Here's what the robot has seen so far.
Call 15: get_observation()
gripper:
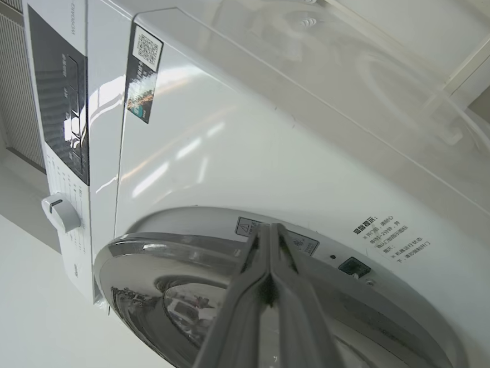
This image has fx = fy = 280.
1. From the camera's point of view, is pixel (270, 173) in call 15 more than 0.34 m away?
No.
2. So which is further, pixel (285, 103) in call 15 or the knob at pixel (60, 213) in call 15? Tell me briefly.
My answer is the knob at pixel (60, 213) in call 15.
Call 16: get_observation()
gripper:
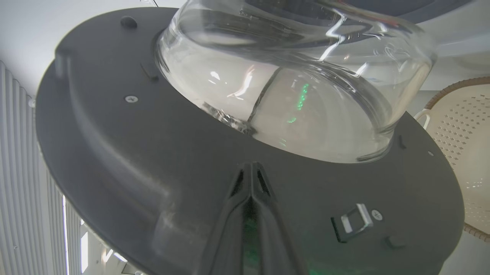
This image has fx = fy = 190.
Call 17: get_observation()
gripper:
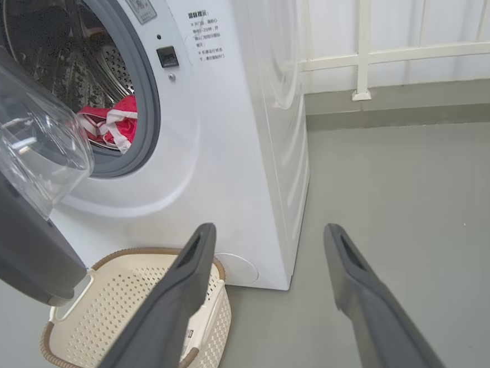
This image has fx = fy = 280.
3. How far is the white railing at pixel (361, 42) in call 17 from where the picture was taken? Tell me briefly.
It's 0.966 m away.
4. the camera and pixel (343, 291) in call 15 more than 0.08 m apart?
Yes.
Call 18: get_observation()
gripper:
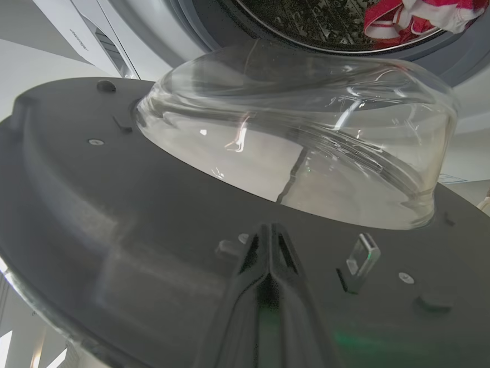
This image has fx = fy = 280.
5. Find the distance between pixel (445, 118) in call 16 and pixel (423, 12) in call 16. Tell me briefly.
Somewhere around 0.217 m.
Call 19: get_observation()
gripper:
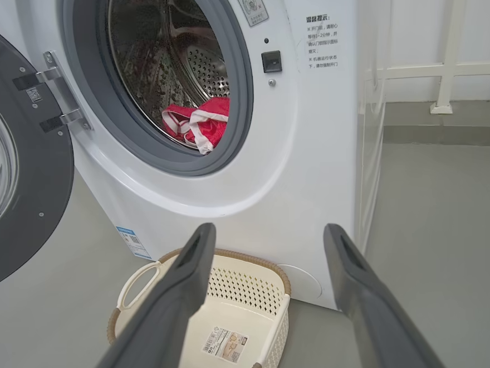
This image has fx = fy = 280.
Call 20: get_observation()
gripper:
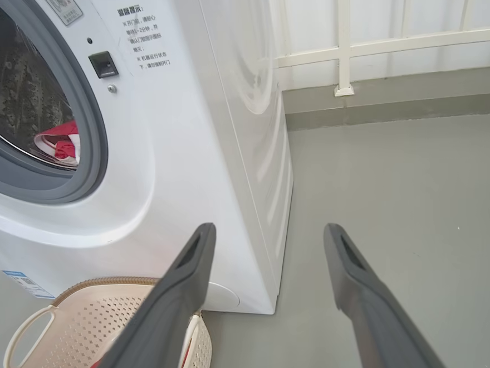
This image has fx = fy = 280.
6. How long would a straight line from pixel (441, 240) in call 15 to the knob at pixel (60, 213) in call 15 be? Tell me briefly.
Close to 0.392 m.
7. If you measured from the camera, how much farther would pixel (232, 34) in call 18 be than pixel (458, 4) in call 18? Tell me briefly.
0.097 m more distance.
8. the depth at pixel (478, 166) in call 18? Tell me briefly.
Maybe 0.444 m.
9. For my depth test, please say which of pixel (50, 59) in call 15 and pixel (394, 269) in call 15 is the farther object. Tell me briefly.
That would be pixel (50, 59) in call 15.
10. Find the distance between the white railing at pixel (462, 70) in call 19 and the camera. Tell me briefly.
About 0.873 m.
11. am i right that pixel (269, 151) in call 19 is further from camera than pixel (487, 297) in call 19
No.
